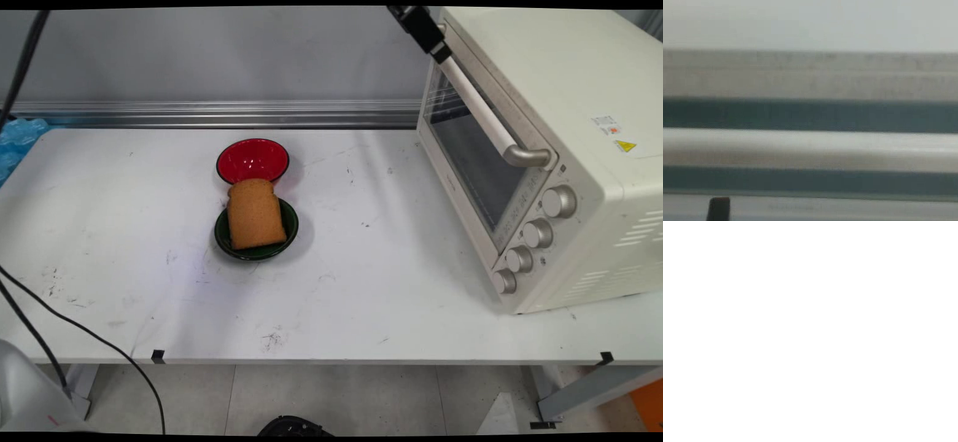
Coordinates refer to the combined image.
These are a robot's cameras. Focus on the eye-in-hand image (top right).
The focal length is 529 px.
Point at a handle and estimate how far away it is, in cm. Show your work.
Location: (766, 149)
Endpoints: (761, 168), (761, 131)
Size in the image = 168 - 131 = 37 px
True size: about 2.1 cm
Depth = focal length * true size / size in the image = 529 * 2.1 / 37 = 30.0 cm
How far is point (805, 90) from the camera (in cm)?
32.3
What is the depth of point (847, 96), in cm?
32.6
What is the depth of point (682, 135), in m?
0.298
